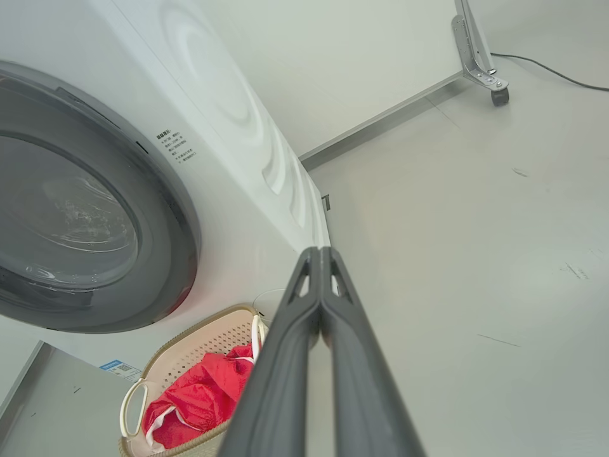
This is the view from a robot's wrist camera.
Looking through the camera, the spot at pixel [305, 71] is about 1054 millimetres away.
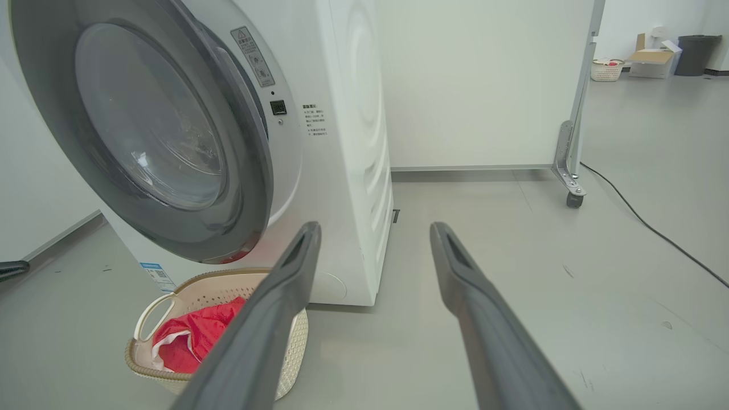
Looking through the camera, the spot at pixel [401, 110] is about 1061 millimetres away.
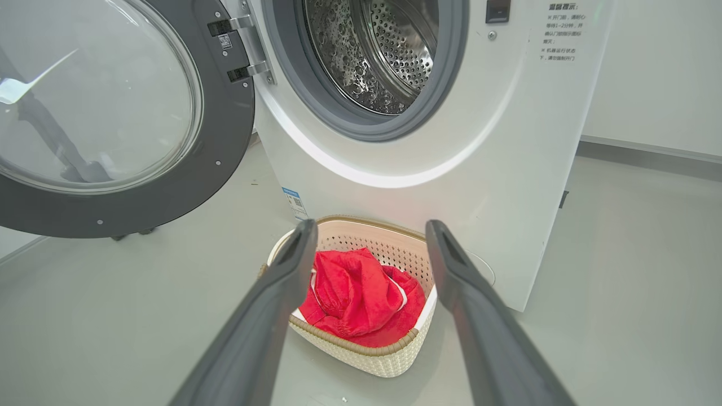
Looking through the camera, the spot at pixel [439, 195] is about 461 millimetres away.
